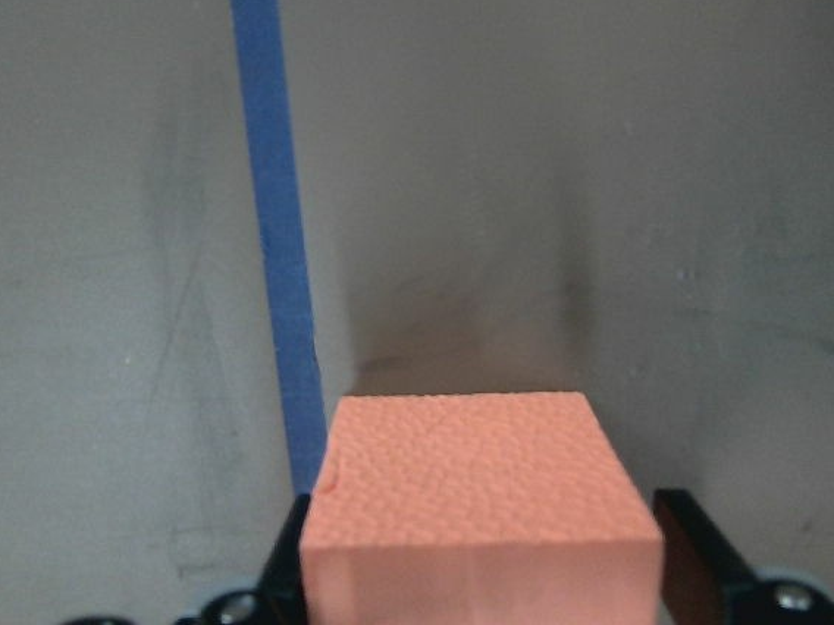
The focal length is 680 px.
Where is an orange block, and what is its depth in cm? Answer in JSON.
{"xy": [463, 508], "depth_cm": 11.5}
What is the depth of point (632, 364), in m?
0.165
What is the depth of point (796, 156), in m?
0.154
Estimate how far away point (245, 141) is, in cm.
15.2
